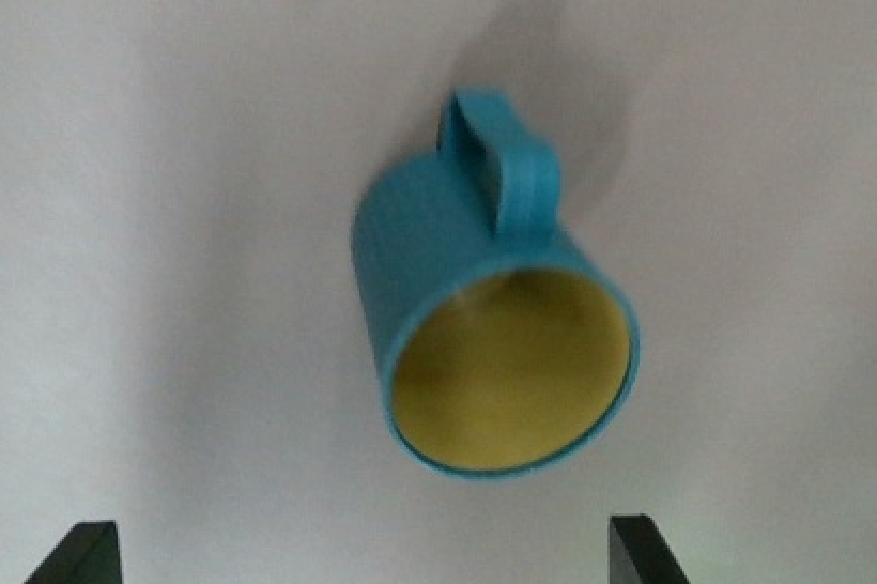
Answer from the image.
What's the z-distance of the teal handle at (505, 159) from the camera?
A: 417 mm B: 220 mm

B

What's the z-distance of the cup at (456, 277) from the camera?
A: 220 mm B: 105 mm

A

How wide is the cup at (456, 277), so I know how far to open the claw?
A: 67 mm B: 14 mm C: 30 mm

A

